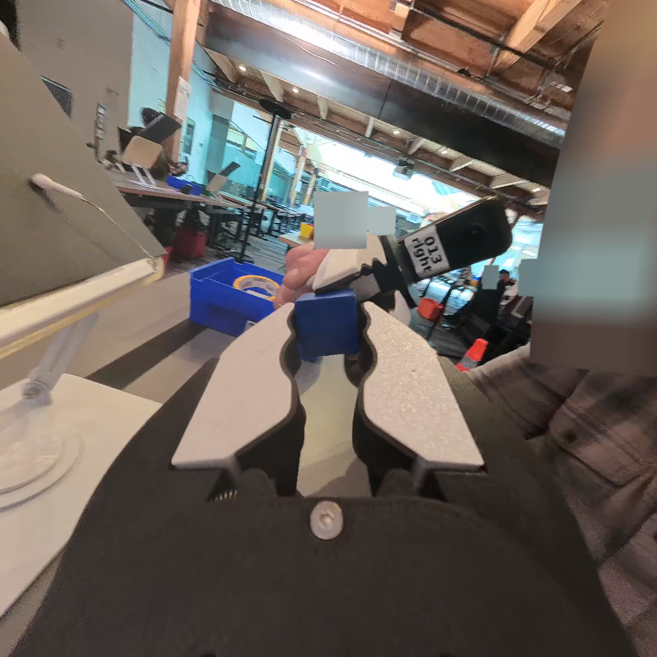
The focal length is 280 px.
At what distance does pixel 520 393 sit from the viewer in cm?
37.9

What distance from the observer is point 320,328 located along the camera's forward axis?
11.5 cm

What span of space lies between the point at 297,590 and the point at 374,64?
14.165 feet

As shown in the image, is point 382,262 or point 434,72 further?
point 434,72

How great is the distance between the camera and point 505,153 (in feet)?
12.41

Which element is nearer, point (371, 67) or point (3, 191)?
point (3, 191)

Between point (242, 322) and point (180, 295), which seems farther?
point (180, 295)

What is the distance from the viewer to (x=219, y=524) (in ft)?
0.16

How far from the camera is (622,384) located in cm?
29.7

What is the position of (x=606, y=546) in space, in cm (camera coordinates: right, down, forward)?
(26.8, 21.0, 26.5)

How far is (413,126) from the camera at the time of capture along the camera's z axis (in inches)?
146.98

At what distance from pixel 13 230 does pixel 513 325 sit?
2.72m

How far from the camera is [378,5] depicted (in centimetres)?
309.1

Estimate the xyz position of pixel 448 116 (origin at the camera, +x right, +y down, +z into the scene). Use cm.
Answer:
(157.2, -277.0, 360.2)

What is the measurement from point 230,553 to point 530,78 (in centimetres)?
500.1

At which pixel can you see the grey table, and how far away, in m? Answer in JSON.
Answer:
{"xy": [149, 341], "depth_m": 0.450}

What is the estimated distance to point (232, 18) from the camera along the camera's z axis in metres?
3.45

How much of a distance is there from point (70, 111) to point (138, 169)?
110.0 centimetres
